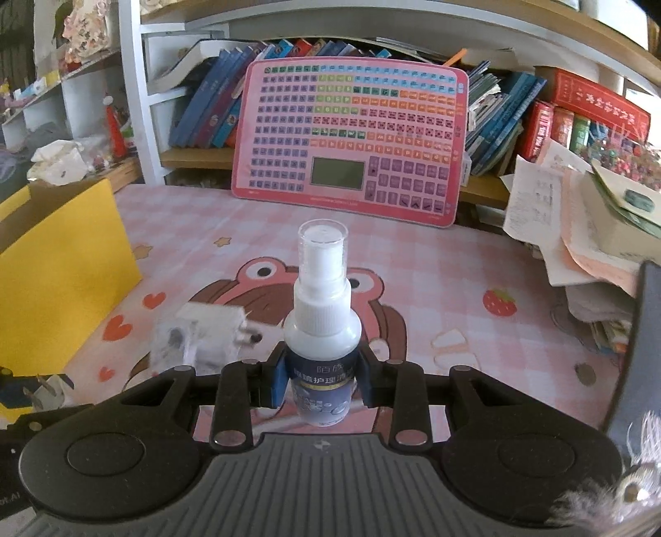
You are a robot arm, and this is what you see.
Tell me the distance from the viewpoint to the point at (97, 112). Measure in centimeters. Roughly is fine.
64 cm
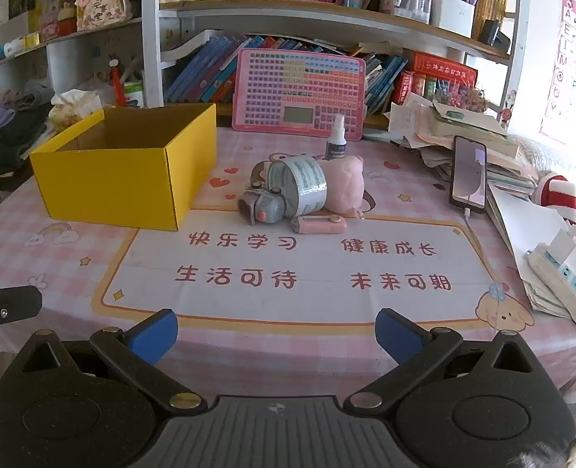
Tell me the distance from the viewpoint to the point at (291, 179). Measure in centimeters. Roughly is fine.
39 cm
